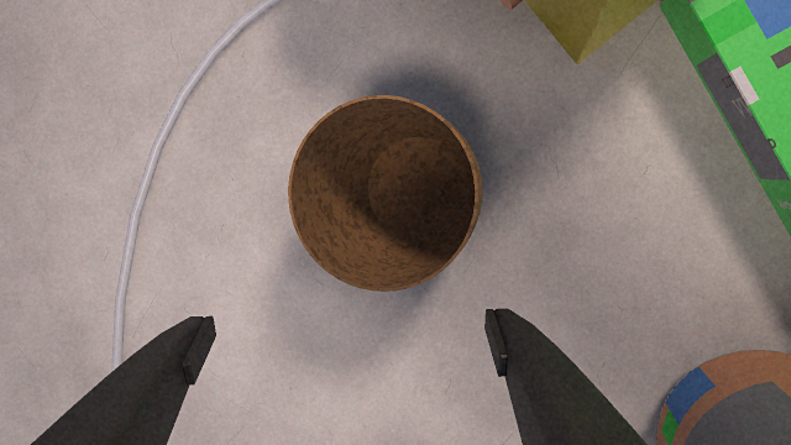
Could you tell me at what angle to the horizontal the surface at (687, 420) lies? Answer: 90 deg
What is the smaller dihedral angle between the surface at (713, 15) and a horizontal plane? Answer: 0 deg
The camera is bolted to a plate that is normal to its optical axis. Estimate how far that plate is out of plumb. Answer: 76 deg
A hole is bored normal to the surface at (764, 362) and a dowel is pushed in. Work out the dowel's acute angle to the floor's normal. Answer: 90 deg
